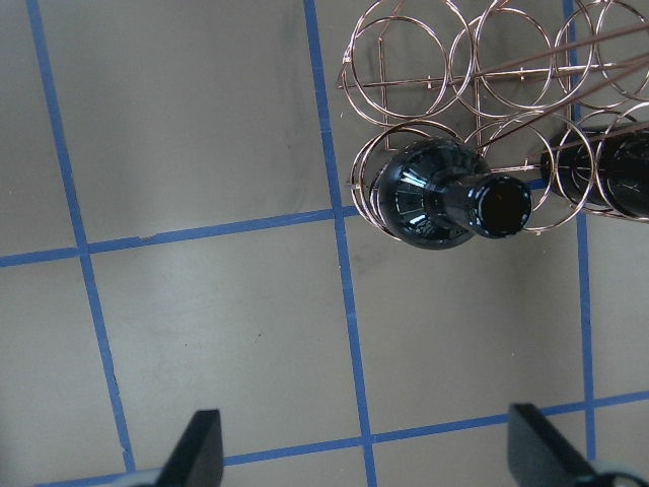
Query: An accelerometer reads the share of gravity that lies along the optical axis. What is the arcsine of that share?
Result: 81 deg
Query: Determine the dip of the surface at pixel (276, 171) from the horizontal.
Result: 0 deg
